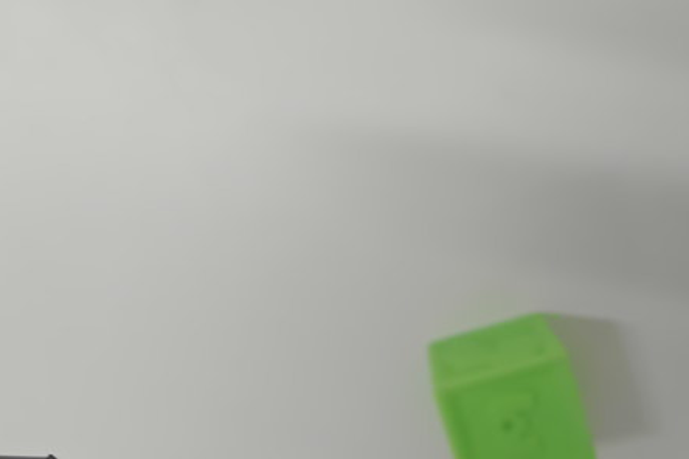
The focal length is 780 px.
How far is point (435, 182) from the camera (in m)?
0.337
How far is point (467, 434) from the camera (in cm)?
30.9
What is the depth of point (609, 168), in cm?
33.5
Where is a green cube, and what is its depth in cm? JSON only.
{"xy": [502, 377], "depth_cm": 30.5}
